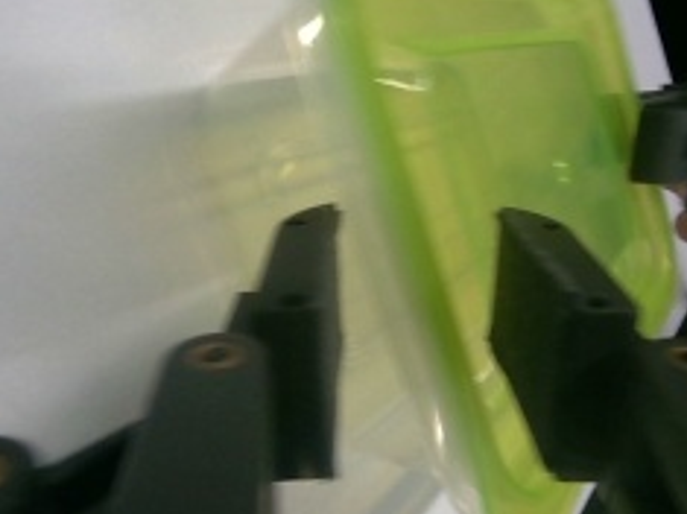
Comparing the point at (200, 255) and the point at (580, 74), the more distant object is the point at (580, 74).
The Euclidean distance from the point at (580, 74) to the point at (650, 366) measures 146 millimetres.
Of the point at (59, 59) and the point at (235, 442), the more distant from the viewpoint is the point at (59, 59).
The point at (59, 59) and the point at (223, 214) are 40 millimetres apart.
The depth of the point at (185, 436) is 62 millimetres.
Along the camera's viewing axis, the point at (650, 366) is 72 millimetres out.
